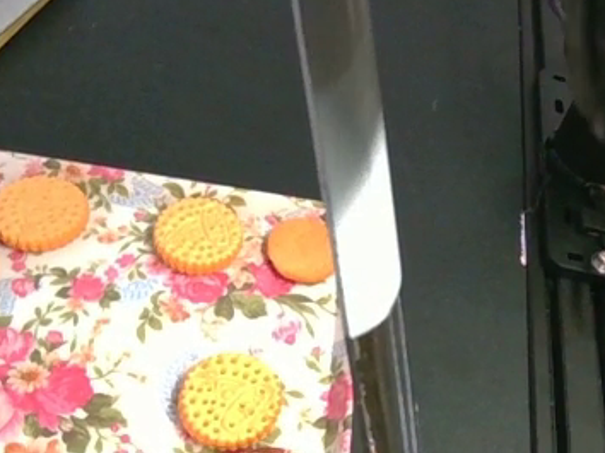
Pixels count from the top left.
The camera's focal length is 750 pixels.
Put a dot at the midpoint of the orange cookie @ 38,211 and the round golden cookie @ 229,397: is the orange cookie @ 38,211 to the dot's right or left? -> left
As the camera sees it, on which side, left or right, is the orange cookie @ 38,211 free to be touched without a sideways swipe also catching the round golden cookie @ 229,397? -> left
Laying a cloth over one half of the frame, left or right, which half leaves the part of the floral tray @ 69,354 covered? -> left
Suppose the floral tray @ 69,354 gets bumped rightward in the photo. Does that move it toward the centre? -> yes
